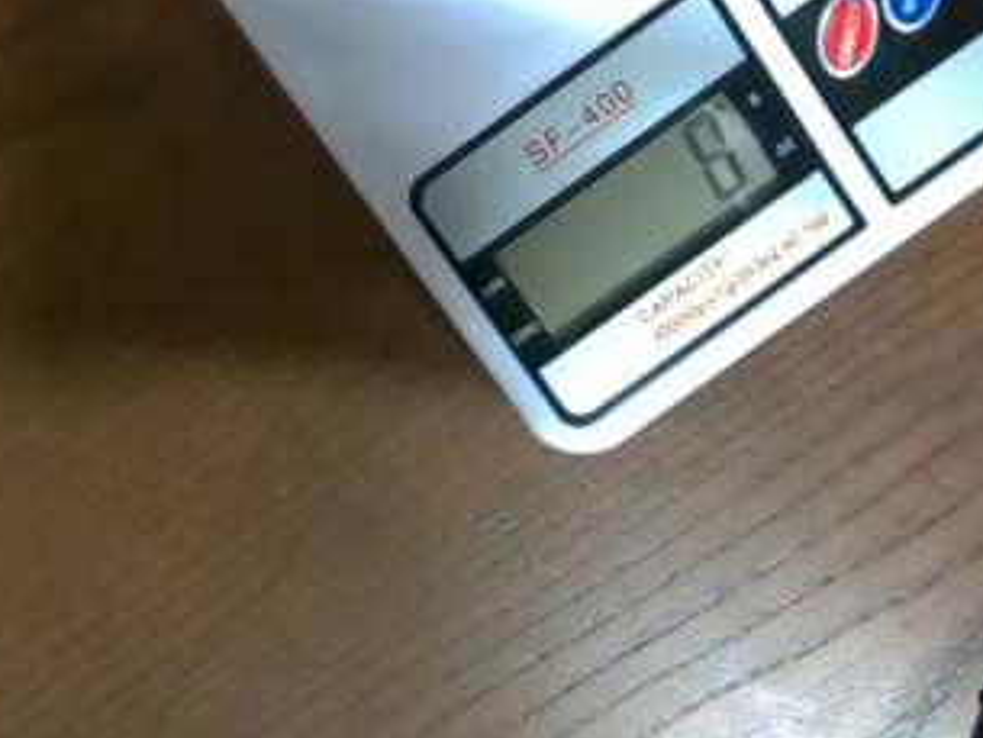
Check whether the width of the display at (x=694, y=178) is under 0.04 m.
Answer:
yep
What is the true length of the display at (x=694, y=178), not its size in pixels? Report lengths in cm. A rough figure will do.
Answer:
5 cm
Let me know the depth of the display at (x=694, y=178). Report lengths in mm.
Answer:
193 mm
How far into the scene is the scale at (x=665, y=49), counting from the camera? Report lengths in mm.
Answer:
190 mm
